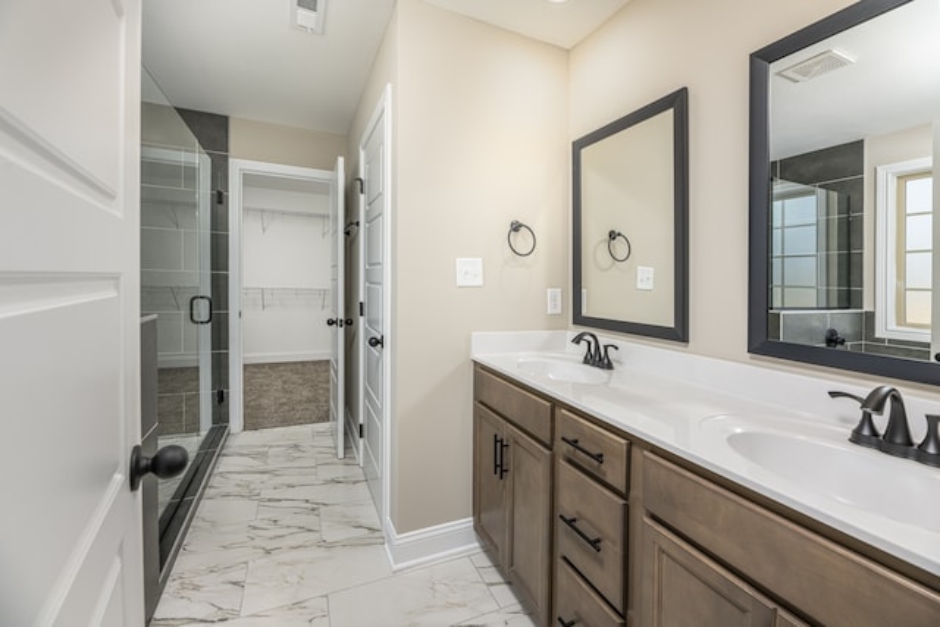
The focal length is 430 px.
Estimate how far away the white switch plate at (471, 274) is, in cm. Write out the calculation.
Opposite edges: (469, 257), (469, 287)
Actual span ~ 14.1 cm
Span in the image = 287 - 257 = 30 px
Depth = focal length * actual span / span in the image = 430 * 14.1 / 30 = 202.1 cm
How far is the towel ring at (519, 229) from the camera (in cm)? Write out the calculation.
Opposite edges: (519, 220), (519, 257)
Actual span ~ 17.9 cm
Span in the image = 257 - 220 = 37 px
Depth = focal length * actual span / span in the image = 430 * 17.9 / 37 = 208.0 cm
